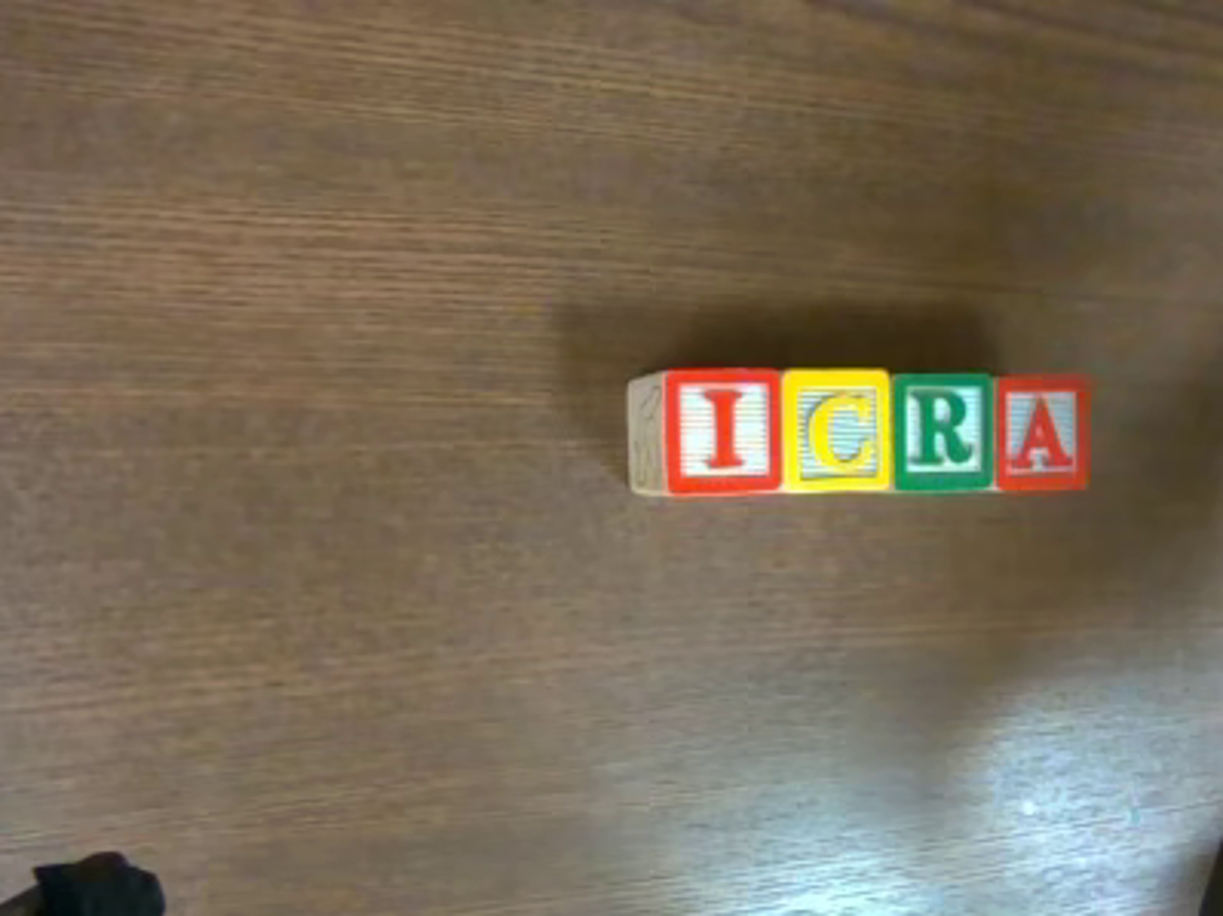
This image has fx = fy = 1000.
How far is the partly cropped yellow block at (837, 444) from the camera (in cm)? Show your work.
Real size ≈ 2.9 cm
Opposite edges: (835, 373), (840, 492)
Size in pixels = √((840 - 835)² + (492 - 373)²) = 119 px
Depth = focal length × real size / size in pixels = 1000 × 2.9 / 119 = 24.4 cm
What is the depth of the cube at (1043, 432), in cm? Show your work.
Real size ≈ 3.0 cm
Opposite edges: (1043, 378), (1043, 488)
Size in pixels = 488 - 378 = 110 px
Depth = focal length × real size / size in pixels = 1000 × 3.0 / 110 = 27.3 cm
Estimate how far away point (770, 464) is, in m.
0.242
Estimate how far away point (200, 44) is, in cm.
22.4
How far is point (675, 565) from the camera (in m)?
0.268
